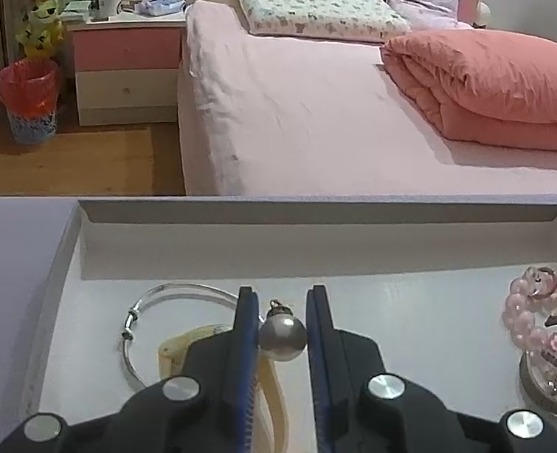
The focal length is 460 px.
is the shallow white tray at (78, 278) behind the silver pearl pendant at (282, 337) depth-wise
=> yep
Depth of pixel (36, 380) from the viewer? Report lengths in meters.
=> Maybe 0.152 meters.
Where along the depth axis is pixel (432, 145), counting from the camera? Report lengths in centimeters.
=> The camera is 107.6 centimeters from pixel (432, 145).
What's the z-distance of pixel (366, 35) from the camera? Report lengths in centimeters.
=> 160.7 centimeters.
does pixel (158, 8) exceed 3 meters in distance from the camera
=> nope
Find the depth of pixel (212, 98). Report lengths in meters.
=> Close to 1.148 meters.
